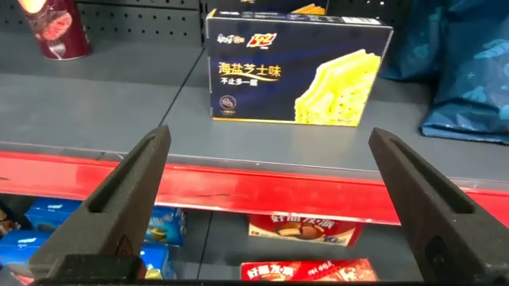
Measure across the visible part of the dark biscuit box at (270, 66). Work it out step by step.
Real size ≈ 17.1 cm
Edges: (209, 64), (377, 72)
Apparent size = √((377 - 209)² + (72 - 64)²) = 168 px
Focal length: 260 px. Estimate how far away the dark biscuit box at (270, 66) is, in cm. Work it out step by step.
Distance from the camera = focal length × real size / apparent size = 260 × 17.1 / 168 = 26.5 cm
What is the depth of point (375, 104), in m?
0.346
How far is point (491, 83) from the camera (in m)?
0.263
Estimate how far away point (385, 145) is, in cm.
10.9
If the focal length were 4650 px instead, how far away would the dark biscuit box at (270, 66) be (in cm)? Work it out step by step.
Distance from the camera = focal length × real size / apparent size = 4650 × 17.1 / 168 = 473.3 cm
